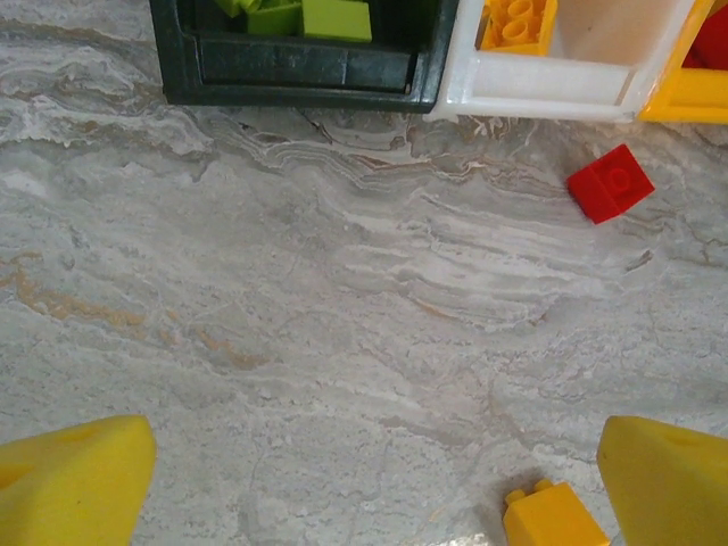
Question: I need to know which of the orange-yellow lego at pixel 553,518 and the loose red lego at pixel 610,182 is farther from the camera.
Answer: The loose red lego

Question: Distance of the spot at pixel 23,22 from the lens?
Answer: 20.1 centimetres

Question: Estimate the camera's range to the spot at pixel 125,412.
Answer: 17.9 centimetres

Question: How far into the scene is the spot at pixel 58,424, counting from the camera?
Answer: 17.2 centimetres

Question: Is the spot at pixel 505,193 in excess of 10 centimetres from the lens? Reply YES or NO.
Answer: YES

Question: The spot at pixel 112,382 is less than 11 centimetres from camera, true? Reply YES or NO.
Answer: NO

